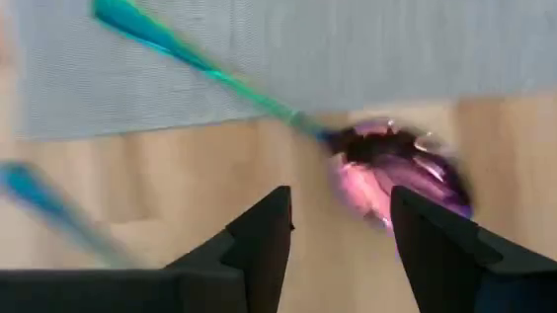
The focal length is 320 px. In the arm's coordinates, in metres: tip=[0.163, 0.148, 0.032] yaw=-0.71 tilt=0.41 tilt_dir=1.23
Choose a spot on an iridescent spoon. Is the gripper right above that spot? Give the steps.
Iridescent spoon: at (387, 155)
Spot straight below the gripper: (351, 188)
Error right in the picture ≈ 0.016 m
Error up in the picture ≈ 0.015 m
Picture right, in the arm's axes = (cos(yaw), sin(yaw)) = (cos(-0.71), sin(-0.71)) = (0.758, -0.652)
Picture up, in the arm's axes = (-sin(yaw), cos(yaw)) = (0.652, 0.758)
Move = error right · picture right + error up · picture up = 0.016 · (0.758, -0.652) + 0.015 · (0.652, 0.758) = (0.022, 0.001) m
New position = tip + move = (0.163, 0.148) + (0.022, 0.001) = (0.185, 0.149) m
Length of the move = √(0.022² + 0.001²) = 0.022 m
Lined up (within 0.02 m)? 0.022 ≥ 0.02, so no
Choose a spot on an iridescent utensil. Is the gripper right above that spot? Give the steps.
Iridescent utensil: at (23, 184)
Spot straight below the gripper: (351, 188)
Error right in the picture ≈ -0.178 m
Error up in the picture ≈ -0.001 m
Picture right, in the arm's axes = (cos(yaw), sin(yaw)) = (cos(-0.71), sin(-0.71)) = (0.758, -0.652)
Picture up, in the arm's axes = (-sin(yaw), cos(yaw)) = (0.652, 0.758)
Move = error right · picture right + error up · picture up = -0.178 · (0.758, -0.652) + (-0.001) · (0.652, 0.758) = (-0.136, 0.115) m
New position = tip + move = (0.163, 0.148) + (-0.136, 0.115) = (0.027, 0.263) m
Length of the move = √((-0.136)² + 0.115²) = 0.178 m
Lined up (within 0.02 m)? 0.178 ≥ 0.02, so no
